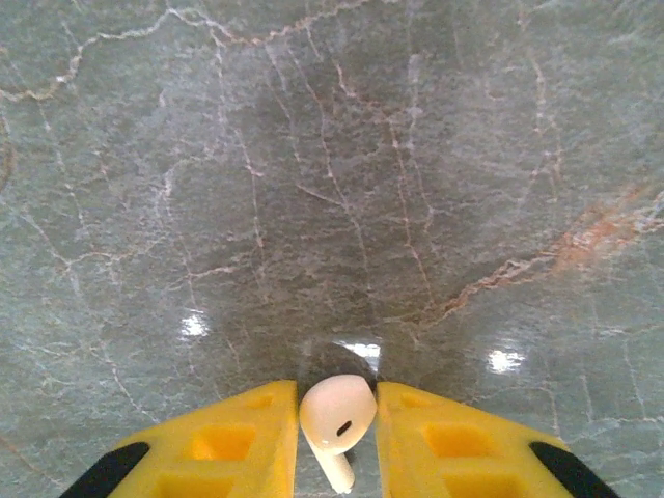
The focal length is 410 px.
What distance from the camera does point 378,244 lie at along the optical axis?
0.078 meters

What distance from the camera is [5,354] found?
3.78 inches

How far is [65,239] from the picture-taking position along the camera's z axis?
0.083 meters

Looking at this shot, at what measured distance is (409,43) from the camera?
0.212ft

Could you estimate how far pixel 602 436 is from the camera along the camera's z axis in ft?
0.300

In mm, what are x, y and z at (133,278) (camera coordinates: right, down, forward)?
(-43, 7, 85)

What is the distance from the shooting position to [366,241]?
7.8cm

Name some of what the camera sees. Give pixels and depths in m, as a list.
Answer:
- earbud [337, 413]: 0.084 m

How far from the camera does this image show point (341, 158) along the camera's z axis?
0.238ft

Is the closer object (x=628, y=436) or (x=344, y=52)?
(x=344, y=52)

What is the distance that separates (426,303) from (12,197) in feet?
0.282

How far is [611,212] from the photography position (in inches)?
2.85

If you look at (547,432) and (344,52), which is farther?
(547,432)

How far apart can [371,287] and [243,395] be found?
3.3 centimetres

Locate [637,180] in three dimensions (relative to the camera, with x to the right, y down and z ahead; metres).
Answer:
(0.052, -0.011, 0.070)

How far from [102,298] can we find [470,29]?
8.9 centimetres

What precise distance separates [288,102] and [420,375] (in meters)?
0.062
